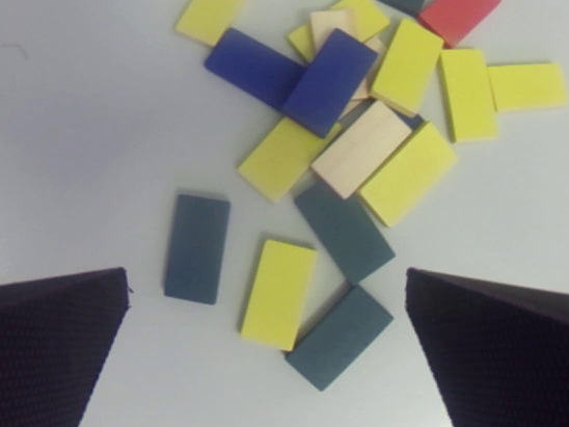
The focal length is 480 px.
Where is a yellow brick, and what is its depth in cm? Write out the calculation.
Position in the image: (277, 294)
Edges: (265, 344), (291, 243)
Apparent size = √((291 − 265)² + (344 − 243)²) = 104 px
True size ≈ 4.2 cm
Distance from the camera = focal length × true size / apparent size = 480 × 4.2 / 104 = 19.4 cm
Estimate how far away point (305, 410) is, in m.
0.18
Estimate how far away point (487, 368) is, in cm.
7.2
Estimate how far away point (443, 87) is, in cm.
19.6
